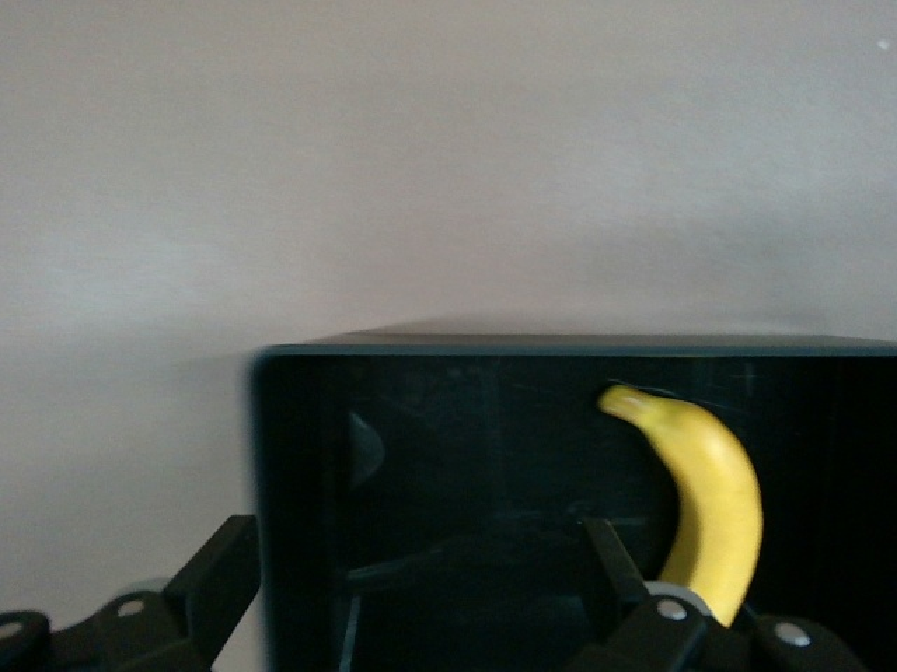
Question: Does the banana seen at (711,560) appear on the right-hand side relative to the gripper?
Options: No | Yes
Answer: Yes

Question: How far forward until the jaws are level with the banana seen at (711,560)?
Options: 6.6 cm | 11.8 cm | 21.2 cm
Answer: 11.8 cm

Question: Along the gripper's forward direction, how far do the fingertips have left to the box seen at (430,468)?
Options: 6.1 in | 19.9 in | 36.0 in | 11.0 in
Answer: 6.1 in

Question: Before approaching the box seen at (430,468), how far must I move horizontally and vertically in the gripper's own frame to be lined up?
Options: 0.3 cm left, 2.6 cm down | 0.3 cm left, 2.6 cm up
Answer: 0.3 cm left, 2.6 cm down

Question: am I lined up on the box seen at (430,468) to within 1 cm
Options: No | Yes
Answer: No

